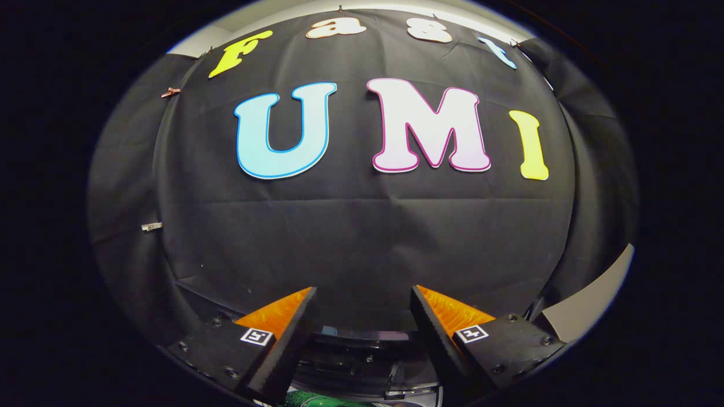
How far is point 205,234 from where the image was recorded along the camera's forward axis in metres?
0.50

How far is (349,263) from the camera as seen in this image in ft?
1.65

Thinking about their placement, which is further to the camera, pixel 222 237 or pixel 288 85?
pixel 222 237

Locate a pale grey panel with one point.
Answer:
(594, 303)

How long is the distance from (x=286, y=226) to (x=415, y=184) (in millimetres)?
369

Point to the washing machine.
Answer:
(361,358)

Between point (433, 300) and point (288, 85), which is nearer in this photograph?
point (433, 300)

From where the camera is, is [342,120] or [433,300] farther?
[342,120]

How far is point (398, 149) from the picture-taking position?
1.530ft

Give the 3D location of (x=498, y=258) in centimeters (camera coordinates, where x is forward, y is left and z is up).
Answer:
(48.4, -45.2, -20.4)

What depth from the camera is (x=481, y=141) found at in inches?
17.88

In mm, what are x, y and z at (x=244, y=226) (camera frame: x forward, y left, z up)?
(494, 354, -74)

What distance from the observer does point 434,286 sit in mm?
503

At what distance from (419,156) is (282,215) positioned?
16.00 inches

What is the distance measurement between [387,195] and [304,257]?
30.2 cm

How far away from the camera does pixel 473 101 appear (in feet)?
1.44

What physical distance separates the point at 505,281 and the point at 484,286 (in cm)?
9.8

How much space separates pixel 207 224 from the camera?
0.49 m

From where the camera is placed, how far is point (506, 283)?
0.49 metres
